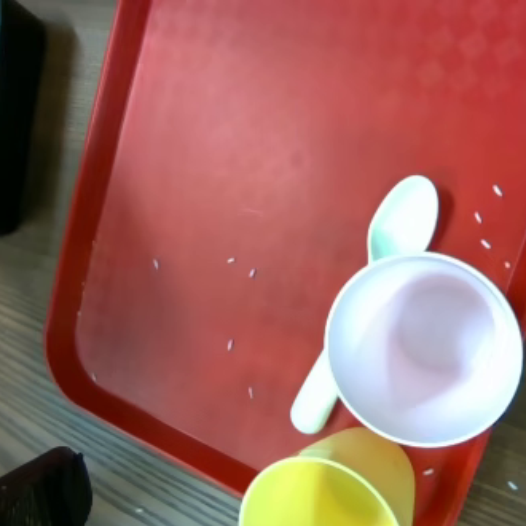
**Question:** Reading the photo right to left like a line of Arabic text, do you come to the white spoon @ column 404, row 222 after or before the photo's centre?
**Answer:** before

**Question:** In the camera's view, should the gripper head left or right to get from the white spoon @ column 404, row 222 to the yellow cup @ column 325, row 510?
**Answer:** left

